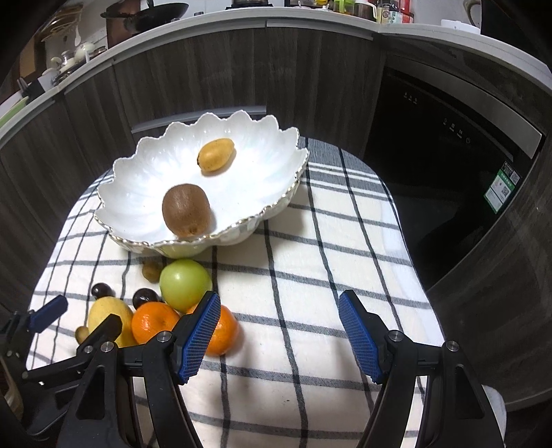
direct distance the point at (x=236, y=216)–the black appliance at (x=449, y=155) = 44.9cm
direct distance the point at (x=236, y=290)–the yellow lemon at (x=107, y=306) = 12.9cm
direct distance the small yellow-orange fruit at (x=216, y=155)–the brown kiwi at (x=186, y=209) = 12.4cm
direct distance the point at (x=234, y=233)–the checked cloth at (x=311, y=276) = 9.2cm
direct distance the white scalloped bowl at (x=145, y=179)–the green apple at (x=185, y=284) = 22.4cm
